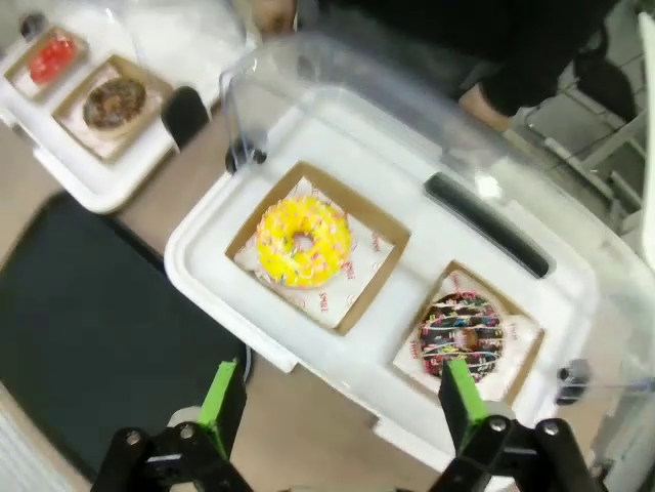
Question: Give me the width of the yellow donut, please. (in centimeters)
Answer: 8.8

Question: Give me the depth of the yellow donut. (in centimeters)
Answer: 35.5

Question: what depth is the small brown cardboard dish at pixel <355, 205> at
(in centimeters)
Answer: 38.1

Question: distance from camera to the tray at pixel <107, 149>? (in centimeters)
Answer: 38.7

